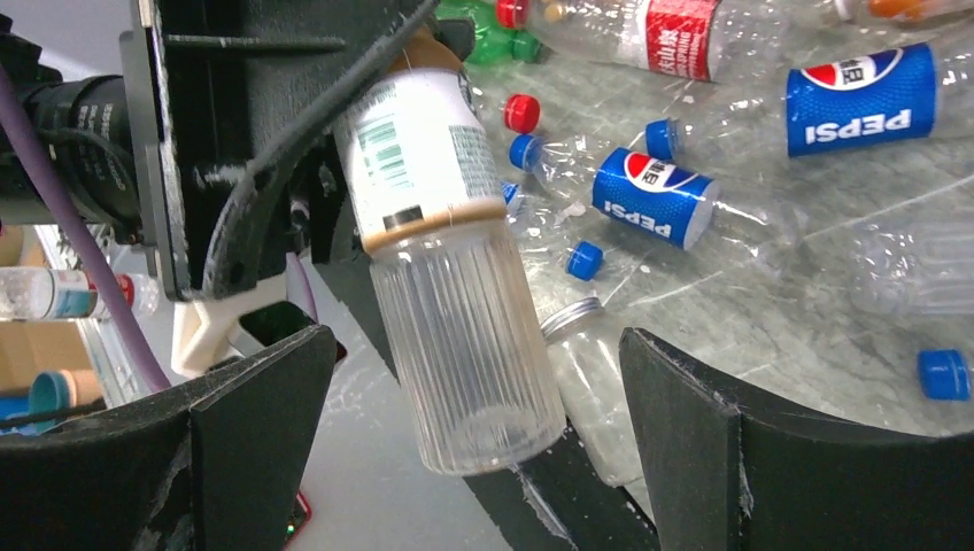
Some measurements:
**The gripper is over the Pepsi bottle @ (894,94) and must go to the green bottle @ (505,45). Which way across the image should it move, right or left?
(a) right (b) left**
b

**Sweeping your eyes right to left across the picture, which one do you see second, the green bottle @ (505,45) or the Pepsi bottle @ (894,94)?
(a) the Pepsi bottle (b) the green bottle**
b

